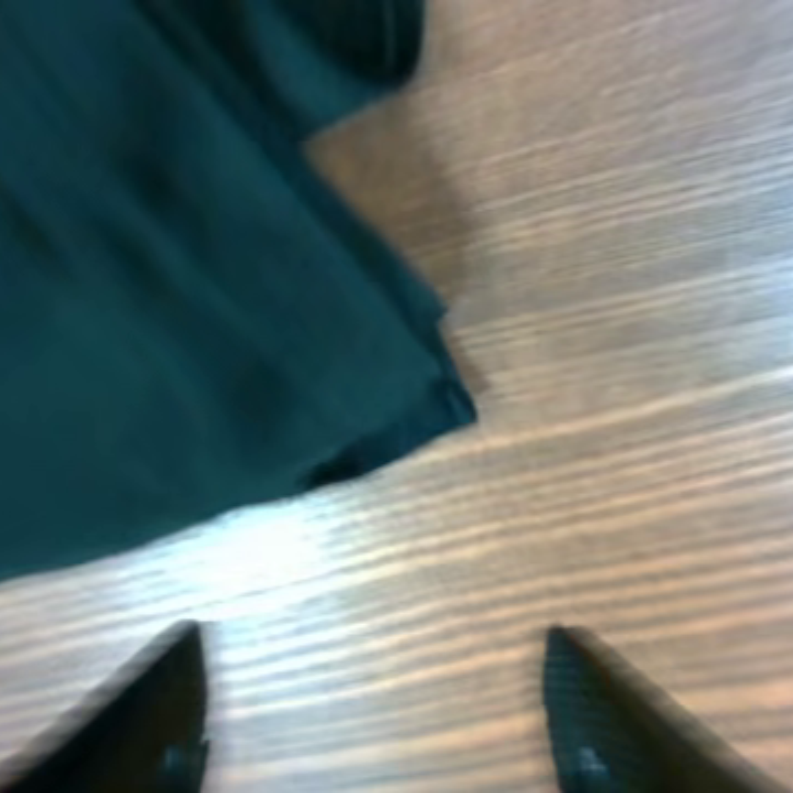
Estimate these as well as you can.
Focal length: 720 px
Query: Which horizontal and vertical shift centers the end effector on the garment seen at (69, 333)? Use a full sentence.
Result: For the TCP to aim directly at the garment seen at (69, 333), the required in-plane correction is 7.3cm to the left and 1.7cm up.
Query: I need the approach-axis distance from the fingertips to the garment seen at (69, 333). Use a full sentence.
Result: For the fingertips to be even with the garment seen at (69, 333), the arm must advance 7.9cm.
